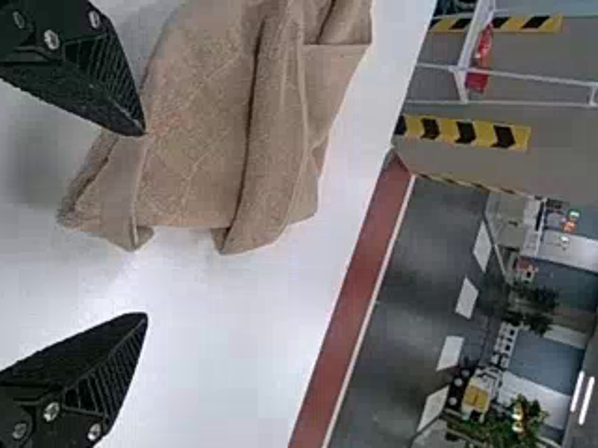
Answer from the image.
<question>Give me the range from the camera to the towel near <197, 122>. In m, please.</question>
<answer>Its depth is about 0.281 m.</answer>
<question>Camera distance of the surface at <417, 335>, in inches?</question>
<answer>I'd say 178.6 in.</answer>
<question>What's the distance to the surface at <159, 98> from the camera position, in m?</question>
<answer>Around 0.251 m.</answer>
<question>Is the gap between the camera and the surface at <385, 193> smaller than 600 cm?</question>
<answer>Yes.</answer>
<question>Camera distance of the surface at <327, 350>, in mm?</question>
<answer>Around 2553 mm.</answer>
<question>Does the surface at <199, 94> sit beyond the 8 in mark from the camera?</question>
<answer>Yes.</answer>
